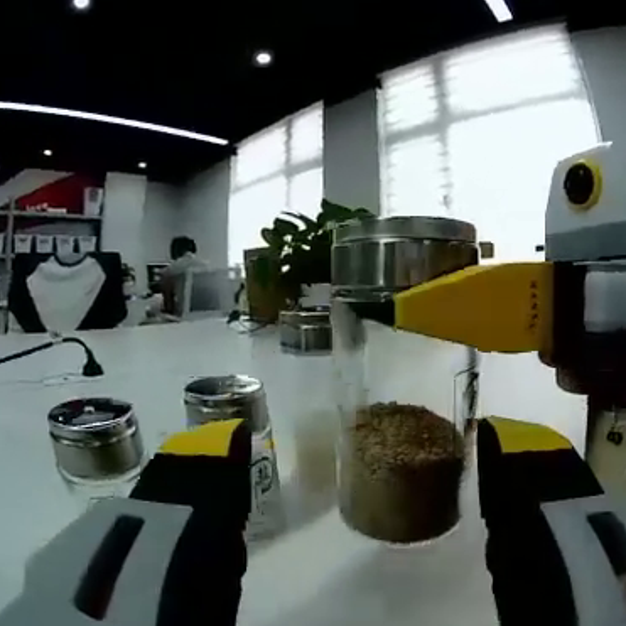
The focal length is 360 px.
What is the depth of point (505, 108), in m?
2.22
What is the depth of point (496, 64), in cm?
223.6
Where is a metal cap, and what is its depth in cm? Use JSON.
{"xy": [441, 228], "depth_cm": 10.5}
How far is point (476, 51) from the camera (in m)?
2.33
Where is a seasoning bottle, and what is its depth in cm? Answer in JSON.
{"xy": [402, 387], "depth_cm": 10.2}
